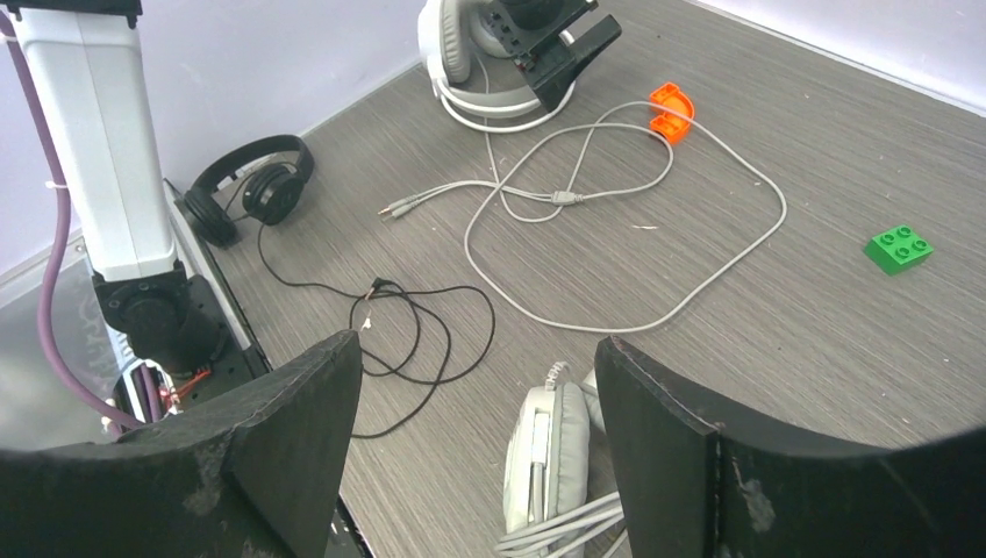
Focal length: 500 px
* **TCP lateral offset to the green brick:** 348 mm to the right
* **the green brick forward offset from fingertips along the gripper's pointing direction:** 207 mm
